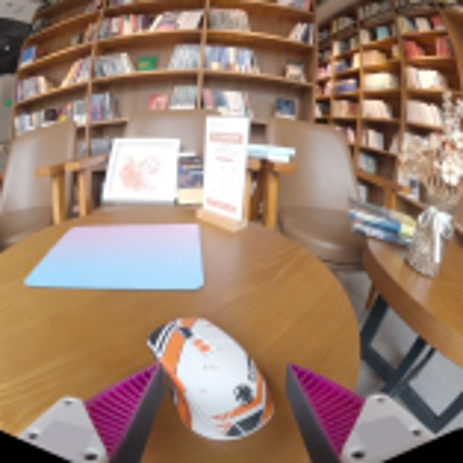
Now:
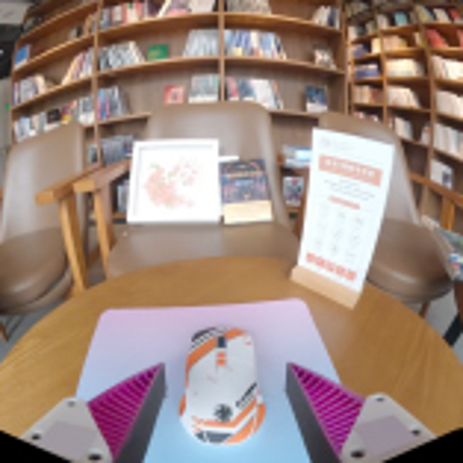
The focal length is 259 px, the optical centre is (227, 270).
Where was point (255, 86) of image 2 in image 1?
[228, 98]
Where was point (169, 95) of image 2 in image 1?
[153, 103]
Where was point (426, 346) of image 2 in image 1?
[291, 256]
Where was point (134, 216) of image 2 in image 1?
[108, 195]
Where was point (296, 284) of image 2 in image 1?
[199, 219]
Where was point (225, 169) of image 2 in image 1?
[182, 162]
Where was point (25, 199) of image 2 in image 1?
[23, 180]
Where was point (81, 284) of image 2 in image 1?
hidden
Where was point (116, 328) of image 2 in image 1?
[77, 234]
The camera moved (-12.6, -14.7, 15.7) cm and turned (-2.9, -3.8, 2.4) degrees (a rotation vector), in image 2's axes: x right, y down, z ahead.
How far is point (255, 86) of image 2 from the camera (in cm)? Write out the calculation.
In image 1: (228, 98)
Lens distortion: too large to triangulate
Depth by eye ≈ 135.5 cm
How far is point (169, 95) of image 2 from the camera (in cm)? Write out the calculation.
In image 1: (153, 103)
Lens distortion: too large to triangulate
Depth by eye ≈ 153.8 cm
